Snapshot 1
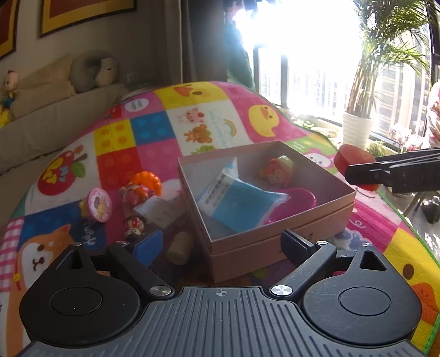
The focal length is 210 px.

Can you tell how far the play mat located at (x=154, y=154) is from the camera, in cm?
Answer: 45.3 cm
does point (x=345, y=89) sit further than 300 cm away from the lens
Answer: nope
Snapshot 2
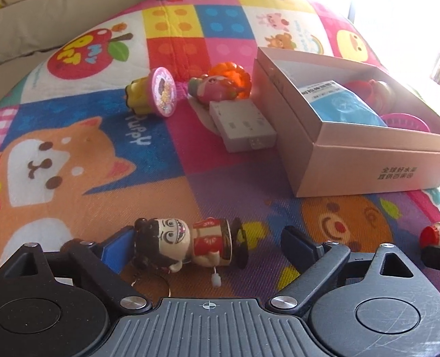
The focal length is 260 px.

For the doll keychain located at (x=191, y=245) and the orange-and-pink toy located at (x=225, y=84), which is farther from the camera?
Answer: the orange-and-pink toy
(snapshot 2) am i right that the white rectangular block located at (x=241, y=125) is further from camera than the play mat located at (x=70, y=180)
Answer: yep
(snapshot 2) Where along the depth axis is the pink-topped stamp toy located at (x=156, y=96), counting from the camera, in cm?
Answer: 24.4 cm
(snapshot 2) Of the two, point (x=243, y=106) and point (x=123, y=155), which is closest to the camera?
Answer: point (x=123, y=155)
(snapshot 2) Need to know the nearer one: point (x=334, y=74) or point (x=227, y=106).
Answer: point (x=227, y=106)
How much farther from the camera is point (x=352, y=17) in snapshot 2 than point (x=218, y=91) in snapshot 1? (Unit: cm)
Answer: 147.6 cm
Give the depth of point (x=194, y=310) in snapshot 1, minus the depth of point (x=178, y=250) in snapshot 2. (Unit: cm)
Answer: -7.3 cm
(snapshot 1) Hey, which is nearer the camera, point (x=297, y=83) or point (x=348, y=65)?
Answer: point (x=348, y=65)
